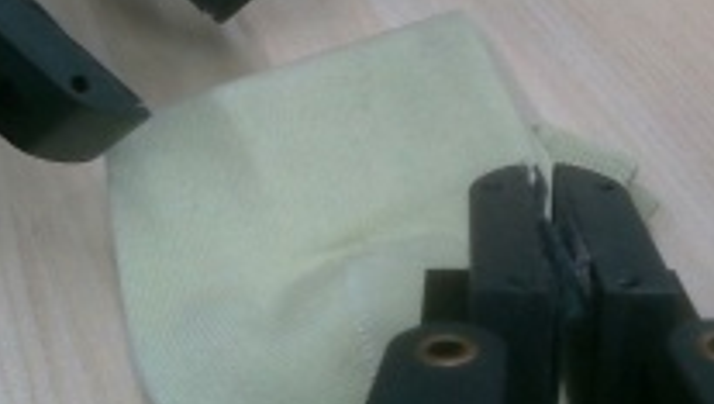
How much distance separates the camera from the point at (x=536, y=312)?

About 69 mm

Find the distance between the point at (x=201, y=70) and the camera.

About 185 mm

Let me check the distance from the point at (x=688, y=202) to the point at (x=363, y=319).

About 73 mm

how far the point at (x=201, y=70) from the point at (x=567, y=277)

About 130 mm

The point at (x=363, y=319) vs the point at (x=567, y=277), which is nearer the lens?

The point at (x=567, y=277)

